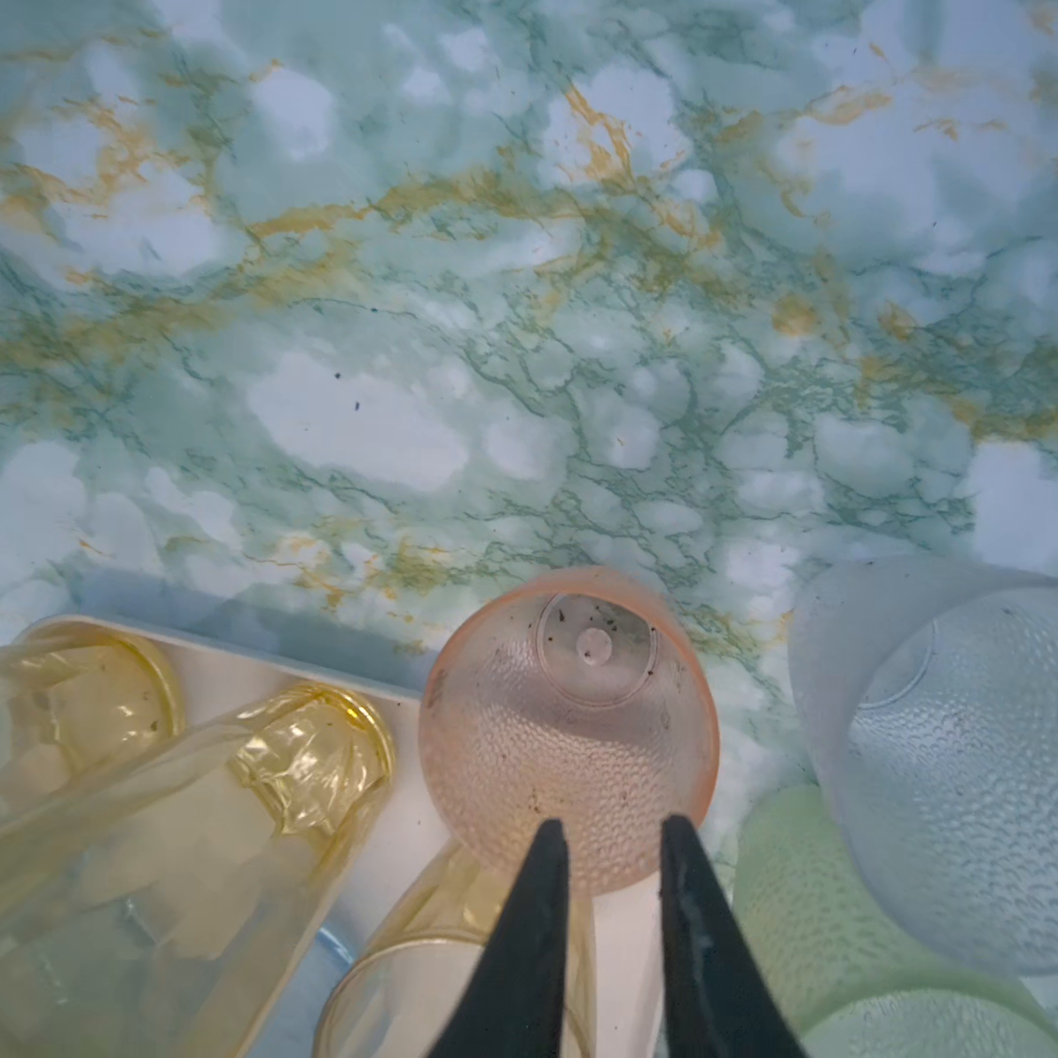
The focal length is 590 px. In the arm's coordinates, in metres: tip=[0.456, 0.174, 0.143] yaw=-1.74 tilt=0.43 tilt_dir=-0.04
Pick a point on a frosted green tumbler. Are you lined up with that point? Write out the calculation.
Frosted green tumbler: pixel (867, 993)
Where the gripper would land: (623, 639)
Error right in the image ≈ 0.053 m
Error up in the image ≈ -0.046 m
Image right, in the arm's axes = (cos(yaw), sin(yaw)) = (cos(-1.74), sin(-1.74)) = (-0.168, -0.986)
Image up, in the arm's axes = (-sin(yaw), cos(yaw)) = (0.986, -0.168)
Move = error right × image right + error up × image up = 0.053 × (-0.168, -0.986) + (-0.046) × (0.986, -0.168) = (-0.054, -0.045) m
Goal = tip + move = (0.456, 0.174) + (-0.054, -0.045) = (0.402, 0.129) m
Length of the move = √((-0.054)² + (-0.045)²) = 0.070 m
Lined up (within 0.02 m)? 0.070 ≥ 0.02, so no
